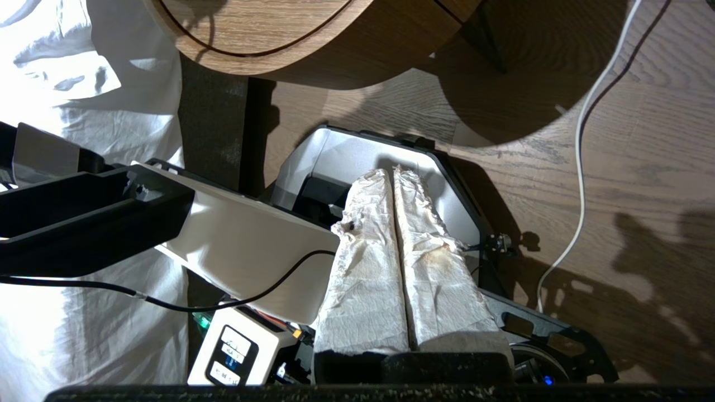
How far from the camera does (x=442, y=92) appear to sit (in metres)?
0.821

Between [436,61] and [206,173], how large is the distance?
2.128 ft

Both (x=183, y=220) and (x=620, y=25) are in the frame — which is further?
(x=620, y=25)

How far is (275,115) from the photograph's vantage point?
1.091 meters

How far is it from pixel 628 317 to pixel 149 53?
112.5 cm

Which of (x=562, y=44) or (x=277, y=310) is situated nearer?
(x=277, y=310)

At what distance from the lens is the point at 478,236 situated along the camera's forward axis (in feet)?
2.017

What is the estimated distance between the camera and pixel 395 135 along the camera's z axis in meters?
0.904

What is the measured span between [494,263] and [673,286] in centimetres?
36.8

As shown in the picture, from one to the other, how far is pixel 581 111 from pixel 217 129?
0.843 m

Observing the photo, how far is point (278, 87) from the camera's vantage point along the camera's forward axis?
1062 millimetres

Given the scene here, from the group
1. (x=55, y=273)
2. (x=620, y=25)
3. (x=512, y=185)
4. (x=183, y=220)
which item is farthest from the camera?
(x=512, y=185)

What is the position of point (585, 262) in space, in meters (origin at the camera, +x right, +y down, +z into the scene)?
(0.470, 0.127, 0.748)

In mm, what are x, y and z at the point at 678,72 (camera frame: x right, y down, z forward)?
(541, -221, 604)

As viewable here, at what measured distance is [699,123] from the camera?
603 mm

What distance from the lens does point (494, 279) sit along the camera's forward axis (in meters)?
0.632

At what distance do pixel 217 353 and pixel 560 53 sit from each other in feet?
2.610

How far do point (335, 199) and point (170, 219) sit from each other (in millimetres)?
437

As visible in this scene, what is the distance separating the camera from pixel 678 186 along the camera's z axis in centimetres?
63.6

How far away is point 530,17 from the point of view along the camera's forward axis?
70.1 cm

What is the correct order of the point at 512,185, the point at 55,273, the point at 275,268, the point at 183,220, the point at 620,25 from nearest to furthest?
the point at 55,273 < the point at 183,220 < the point at 275,268 < the point at 620,25 < the point at 512,185

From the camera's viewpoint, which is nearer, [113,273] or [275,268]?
[275,268]

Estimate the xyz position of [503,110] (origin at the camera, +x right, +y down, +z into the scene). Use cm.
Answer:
(30.3, -19.6, 76.5)
